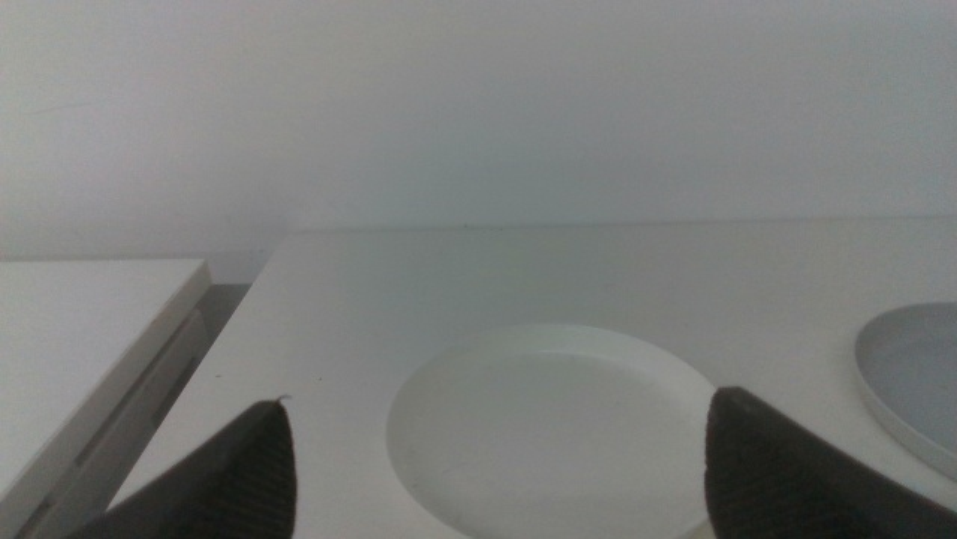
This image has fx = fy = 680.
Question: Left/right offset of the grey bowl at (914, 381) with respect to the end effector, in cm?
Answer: right 25.5 cm

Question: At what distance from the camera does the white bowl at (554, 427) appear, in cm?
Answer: 37.7 cm

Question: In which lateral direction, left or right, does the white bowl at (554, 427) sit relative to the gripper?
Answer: right

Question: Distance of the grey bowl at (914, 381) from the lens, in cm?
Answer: 40.4 cm

